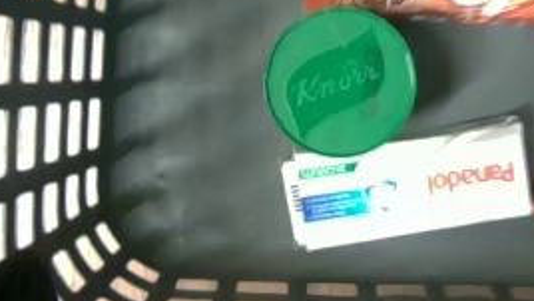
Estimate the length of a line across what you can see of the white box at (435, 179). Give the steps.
Real span ≈ 12.6 cm
Edges: (288, 202), (526, 165)
Span in the image = √((526 − 288)² + (202 − 165)²) = 241 px
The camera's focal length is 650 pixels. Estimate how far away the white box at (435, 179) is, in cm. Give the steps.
Depth = focal length × real span ÷ span in the image = 650 × 12.6 ÷ 241 = 34.0 cm
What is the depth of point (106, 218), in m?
0.337
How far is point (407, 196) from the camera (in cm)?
33.5
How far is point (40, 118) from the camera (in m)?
0.272
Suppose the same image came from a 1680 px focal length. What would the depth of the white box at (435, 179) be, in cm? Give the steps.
Depth = focal length × real span ÷ span in the image = 1680 × 12.6 ÷ 241 = 87.8 cm
